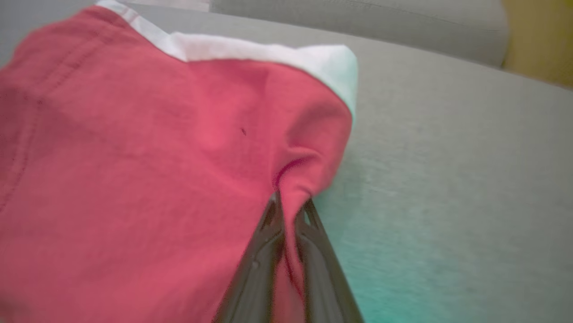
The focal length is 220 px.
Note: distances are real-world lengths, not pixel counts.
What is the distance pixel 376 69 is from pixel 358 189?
0.117 metres

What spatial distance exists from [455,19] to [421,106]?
32.4 centimetres

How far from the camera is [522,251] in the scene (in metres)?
0.108

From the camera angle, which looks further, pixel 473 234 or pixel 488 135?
pixel 488 135

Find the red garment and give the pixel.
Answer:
[156, 157]

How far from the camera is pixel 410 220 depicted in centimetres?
11.4

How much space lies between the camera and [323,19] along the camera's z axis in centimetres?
36.6

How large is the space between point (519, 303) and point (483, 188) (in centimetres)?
6.0

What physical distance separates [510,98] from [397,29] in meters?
0.259

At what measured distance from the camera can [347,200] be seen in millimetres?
118

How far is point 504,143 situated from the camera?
0.470ft

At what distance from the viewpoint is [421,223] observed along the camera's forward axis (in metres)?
0.113

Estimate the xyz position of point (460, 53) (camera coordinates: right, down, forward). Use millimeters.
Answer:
(297, -215, 363)

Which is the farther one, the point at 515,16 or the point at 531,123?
the point at 515,16

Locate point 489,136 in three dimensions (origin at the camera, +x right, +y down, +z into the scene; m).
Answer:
(0.138, -0.029, 0.146)

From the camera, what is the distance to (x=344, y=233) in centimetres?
11.0

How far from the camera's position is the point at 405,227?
11.2cm

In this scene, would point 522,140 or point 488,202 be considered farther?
point 522,140
